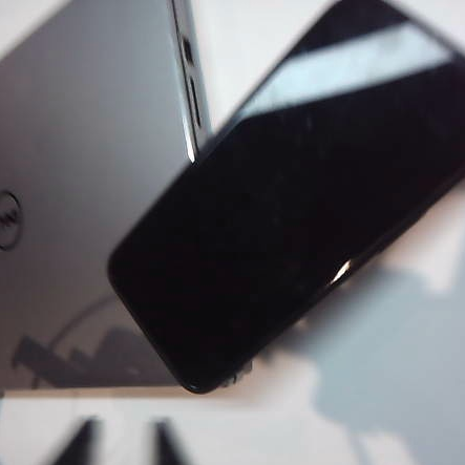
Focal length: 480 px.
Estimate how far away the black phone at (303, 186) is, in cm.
18.5
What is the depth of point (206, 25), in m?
0.242
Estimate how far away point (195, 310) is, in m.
0.206
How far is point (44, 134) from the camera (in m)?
0.297
